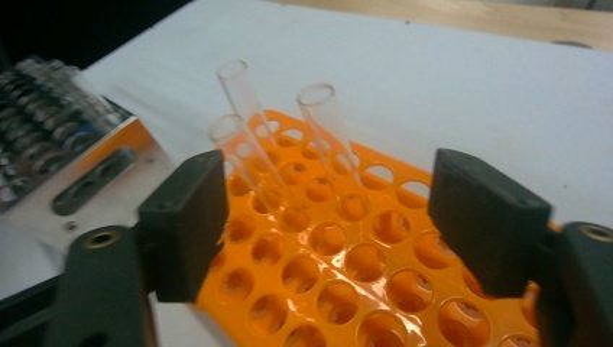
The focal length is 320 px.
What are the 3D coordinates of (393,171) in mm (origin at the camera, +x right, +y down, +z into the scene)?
(49, -1, 174)

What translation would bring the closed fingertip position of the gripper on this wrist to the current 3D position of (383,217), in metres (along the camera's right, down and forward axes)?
(0.030, 0.016, 0.046)

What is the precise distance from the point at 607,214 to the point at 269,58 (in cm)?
33.4

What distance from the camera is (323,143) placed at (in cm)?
13.5

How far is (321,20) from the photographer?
0.406m

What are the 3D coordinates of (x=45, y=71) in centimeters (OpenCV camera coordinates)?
(-26.1, -10.2, 31.2)

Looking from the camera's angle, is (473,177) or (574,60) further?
(574,60)

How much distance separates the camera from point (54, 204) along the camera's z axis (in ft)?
0.685

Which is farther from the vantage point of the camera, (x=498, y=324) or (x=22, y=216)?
(x=22, y=216)

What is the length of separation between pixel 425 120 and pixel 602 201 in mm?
121

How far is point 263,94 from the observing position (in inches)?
13.07

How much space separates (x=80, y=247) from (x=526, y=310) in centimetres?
14.8

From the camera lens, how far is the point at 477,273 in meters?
0.079

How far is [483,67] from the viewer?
0.924 ft

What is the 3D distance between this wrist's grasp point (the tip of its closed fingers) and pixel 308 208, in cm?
6.0

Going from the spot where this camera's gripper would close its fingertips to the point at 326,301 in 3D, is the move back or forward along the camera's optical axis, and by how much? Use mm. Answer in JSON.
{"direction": "forward", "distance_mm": 26}

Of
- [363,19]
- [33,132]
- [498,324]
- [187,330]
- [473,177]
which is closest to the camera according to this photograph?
[473,177]

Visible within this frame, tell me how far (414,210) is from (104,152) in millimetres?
209

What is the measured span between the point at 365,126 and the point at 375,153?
0.089 meters

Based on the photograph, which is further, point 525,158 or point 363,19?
point 363,19

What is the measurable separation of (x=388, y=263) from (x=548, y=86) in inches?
8.70

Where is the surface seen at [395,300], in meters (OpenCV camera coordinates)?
(0.038, 0.054, 0.133)

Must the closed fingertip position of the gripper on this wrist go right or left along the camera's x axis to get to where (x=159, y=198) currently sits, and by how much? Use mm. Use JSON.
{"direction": "left", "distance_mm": 43}

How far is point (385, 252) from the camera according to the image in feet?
0.478

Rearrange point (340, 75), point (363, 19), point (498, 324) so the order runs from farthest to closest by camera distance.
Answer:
point (363, 19)
point (340, 75)
point (498, 324)

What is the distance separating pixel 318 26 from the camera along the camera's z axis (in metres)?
0.398

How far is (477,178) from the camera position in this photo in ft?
0.260
